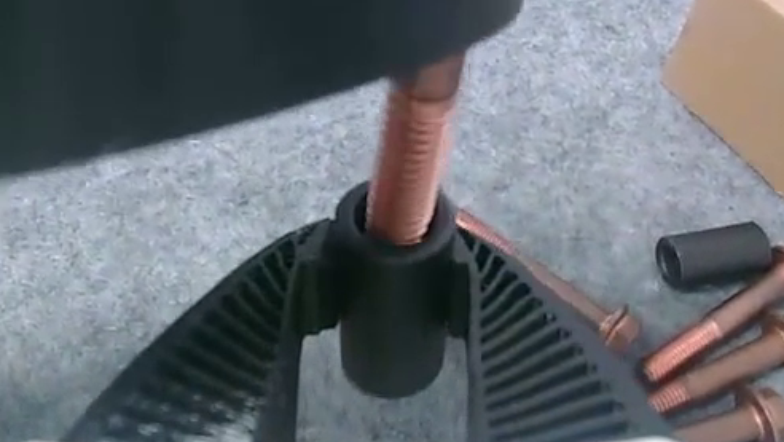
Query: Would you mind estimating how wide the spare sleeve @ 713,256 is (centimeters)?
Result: Close to 1.9 cm.
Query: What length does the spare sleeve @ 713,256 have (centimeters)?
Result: My estimate is 3.9 cm.
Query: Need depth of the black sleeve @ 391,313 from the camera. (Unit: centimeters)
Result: I'd estimate 12.0 cm.
